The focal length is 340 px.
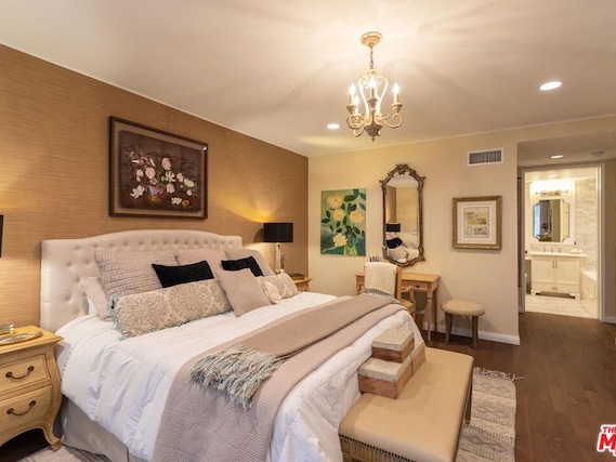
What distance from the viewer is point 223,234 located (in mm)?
3793

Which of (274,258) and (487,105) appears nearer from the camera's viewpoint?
(487,105)

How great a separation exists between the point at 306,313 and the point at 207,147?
215 centimetres

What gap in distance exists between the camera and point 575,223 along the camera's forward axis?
6.95 m

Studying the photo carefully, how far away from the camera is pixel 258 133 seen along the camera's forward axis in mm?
4112

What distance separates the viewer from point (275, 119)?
361 cm

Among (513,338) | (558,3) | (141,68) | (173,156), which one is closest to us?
(558,3)

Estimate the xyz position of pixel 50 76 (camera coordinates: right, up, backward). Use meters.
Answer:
(-1.83, 1.10, -2.37)

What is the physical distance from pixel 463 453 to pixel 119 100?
359 centimetres

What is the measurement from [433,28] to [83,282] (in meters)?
2.84

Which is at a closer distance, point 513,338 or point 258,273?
point 258,273

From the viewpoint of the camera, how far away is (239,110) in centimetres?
334

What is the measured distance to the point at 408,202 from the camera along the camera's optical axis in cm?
461

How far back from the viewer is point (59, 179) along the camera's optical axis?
2420mm

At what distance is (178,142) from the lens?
3.23 metres

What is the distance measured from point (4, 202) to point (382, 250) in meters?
4.06

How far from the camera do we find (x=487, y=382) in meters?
2.99

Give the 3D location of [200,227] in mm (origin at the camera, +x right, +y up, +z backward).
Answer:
(-1125, 34, -3519)

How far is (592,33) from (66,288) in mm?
3767

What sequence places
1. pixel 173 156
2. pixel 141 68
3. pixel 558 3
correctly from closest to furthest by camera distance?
pixel 558 3
pixel 141 68
pixel 173 156

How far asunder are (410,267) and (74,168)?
390 cm

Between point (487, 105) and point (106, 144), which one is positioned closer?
point (106, 144)

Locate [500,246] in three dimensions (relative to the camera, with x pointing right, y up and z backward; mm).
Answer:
(2278, -179, -4027)
